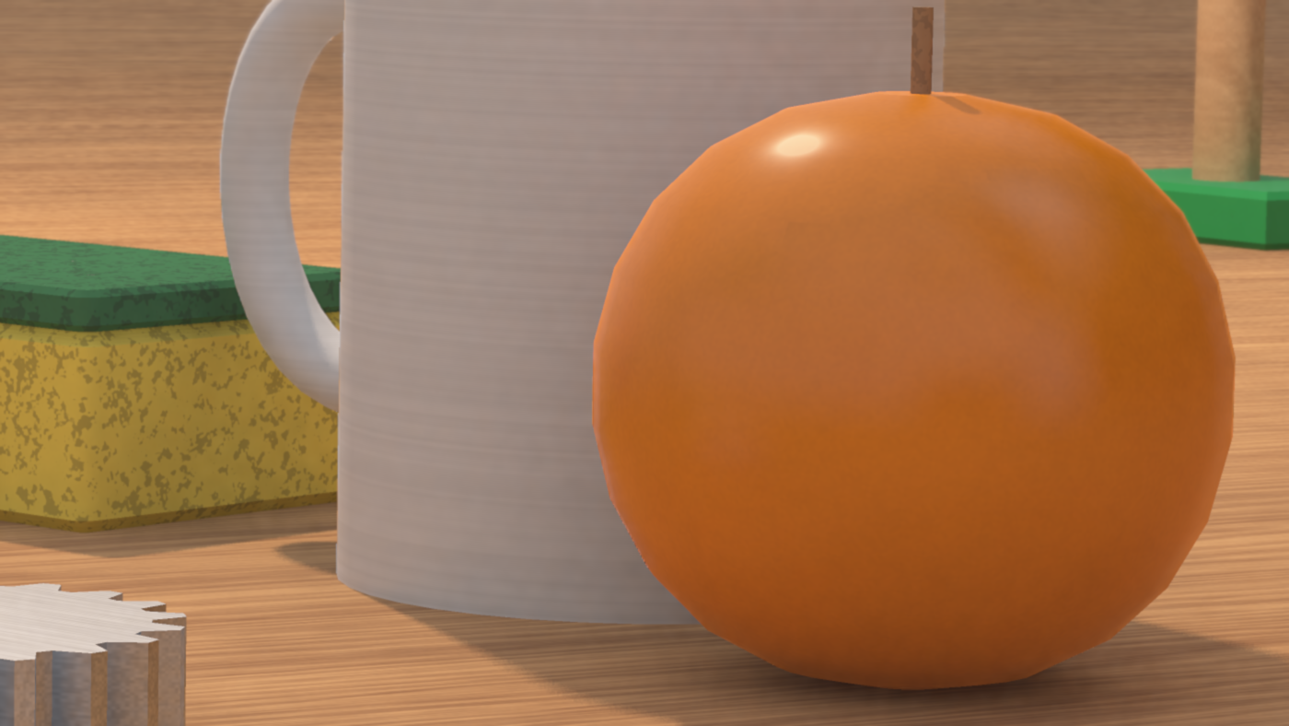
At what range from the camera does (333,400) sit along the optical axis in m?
0.70

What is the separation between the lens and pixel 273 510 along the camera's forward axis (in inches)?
28.71

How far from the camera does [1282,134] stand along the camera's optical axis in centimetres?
178.4

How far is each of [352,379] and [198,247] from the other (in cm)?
54.7

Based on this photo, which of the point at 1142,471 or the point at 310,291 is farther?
the point at 310,291

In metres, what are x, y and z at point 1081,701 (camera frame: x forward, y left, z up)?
(0.579, -0.051, -0.040)

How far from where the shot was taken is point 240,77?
2.309ft

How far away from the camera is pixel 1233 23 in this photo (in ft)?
4.20

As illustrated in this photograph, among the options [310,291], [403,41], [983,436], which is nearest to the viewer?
[983,436]

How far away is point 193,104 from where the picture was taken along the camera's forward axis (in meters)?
1.83

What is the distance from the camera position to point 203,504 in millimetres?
716

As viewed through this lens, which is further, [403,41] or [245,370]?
[245,370]

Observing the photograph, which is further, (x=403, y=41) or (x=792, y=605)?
(x=403, y=41)

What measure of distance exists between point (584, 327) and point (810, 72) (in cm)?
4.3

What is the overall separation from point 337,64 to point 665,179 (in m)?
1.57

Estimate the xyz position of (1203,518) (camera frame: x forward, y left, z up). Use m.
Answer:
(0.576, -0.065, -0.018)

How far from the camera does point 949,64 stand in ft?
7.60

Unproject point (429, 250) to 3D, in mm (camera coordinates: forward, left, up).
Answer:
(636, 28, 15)

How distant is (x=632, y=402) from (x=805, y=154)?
0.04 meters

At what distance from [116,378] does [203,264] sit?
1.78 inches

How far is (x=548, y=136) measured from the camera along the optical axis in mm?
625

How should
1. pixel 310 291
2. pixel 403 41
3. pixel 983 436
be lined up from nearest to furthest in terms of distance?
pixel 983 436, pixel 403 41, pixel 310 291

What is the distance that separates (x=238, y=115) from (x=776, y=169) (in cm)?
15.8
